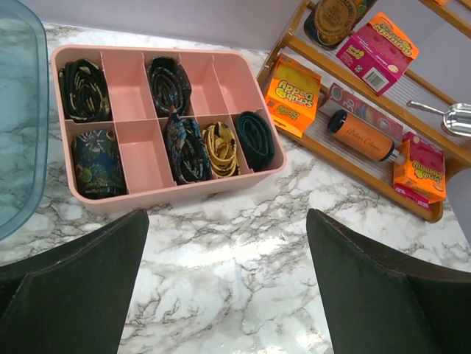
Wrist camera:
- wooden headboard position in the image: no wooden headboard visible
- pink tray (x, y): column 169, row 193
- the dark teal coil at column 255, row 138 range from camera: 47.4 centimetres
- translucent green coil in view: false
